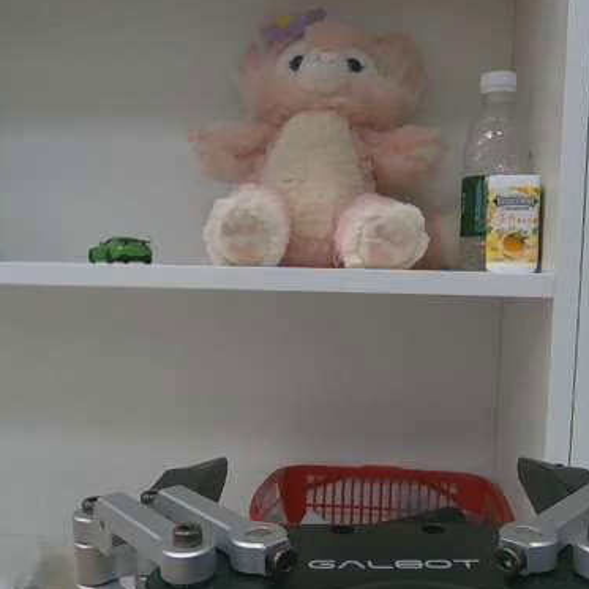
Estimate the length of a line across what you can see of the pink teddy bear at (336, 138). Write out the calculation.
Actual size: about 24.1 cm
Opposite edges: (193, 136), (441, 141)
Size in pixels = sqrt((441 - 193)^2 + (141 - 136)^2) = 248 px
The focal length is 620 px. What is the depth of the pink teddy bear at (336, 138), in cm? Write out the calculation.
Depth = focal length * actual size / size in pixels = 620 * 24.1 / 248 = 60.2 cm
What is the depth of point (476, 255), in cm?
56.5
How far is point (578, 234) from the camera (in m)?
0.461
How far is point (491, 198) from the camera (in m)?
0.509
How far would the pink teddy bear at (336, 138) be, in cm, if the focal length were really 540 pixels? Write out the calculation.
Depth = focal length * actual size / size in pixels = 540 * 24.1 / 248 = 52.5 cm
